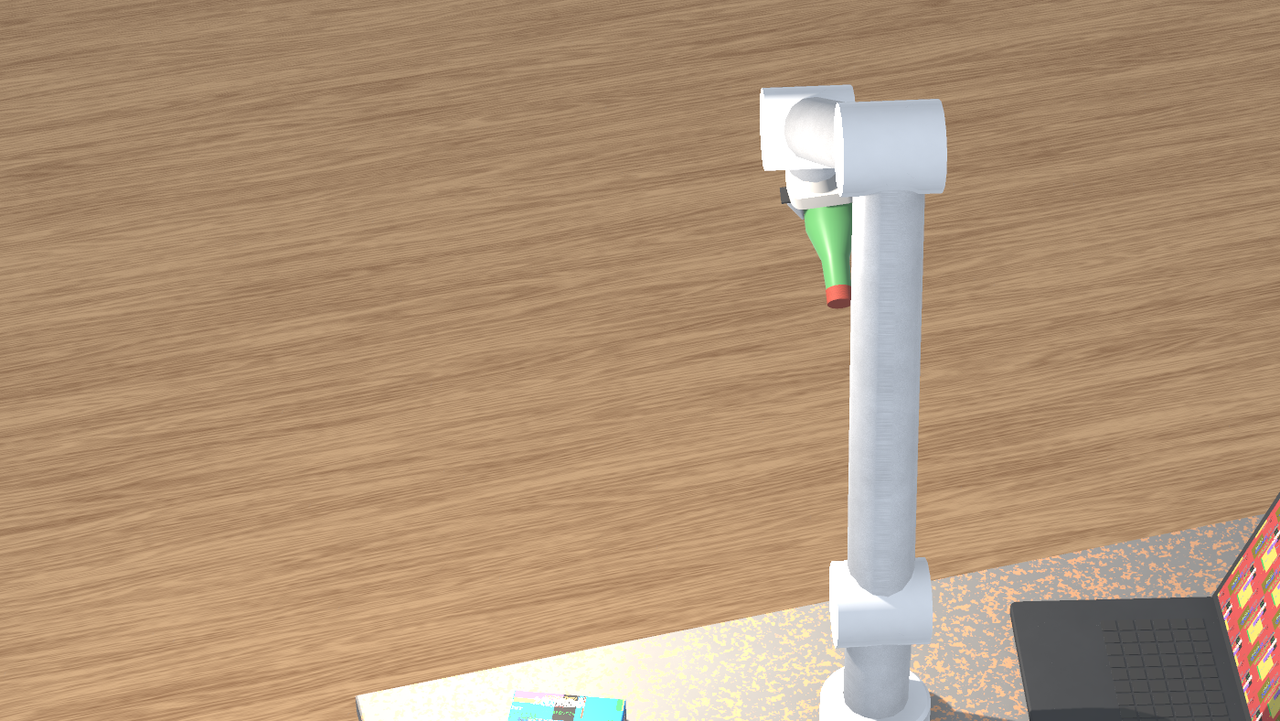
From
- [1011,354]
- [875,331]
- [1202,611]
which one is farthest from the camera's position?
[1011,354]

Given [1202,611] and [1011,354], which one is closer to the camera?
[1202,611]

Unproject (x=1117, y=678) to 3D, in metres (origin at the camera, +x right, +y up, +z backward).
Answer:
(0.506, -0.336, -2.999)

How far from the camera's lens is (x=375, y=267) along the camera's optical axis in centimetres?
500.0

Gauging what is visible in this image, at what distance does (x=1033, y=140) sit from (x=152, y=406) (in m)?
1.728

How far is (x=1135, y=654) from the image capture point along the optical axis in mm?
3028

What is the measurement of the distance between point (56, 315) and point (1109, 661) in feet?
8.025

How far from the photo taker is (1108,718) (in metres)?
2.953

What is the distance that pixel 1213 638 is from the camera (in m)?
3.047

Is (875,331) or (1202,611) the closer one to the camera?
(875,331)

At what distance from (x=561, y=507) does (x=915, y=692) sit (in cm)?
157.7

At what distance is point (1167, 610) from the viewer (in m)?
3.083

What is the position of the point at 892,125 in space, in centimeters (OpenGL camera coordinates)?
(23.2, 21.5, -259.8)

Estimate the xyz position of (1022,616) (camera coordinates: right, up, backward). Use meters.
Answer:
(0.416, -0.278, -3.079)

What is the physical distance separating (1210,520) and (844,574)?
172.7cm

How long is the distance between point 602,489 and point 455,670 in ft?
1.515

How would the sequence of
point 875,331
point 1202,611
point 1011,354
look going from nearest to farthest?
point 875,331, point 1202,611, point 1011,354

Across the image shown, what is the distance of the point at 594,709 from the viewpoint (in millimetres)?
2950

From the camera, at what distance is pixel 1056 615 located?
3080 mm

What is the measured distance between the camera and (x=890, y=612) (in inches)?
111.37

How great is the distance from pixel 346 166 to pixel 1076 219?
4.409 feet

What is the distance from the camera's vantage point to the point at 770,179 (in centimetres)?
520.3
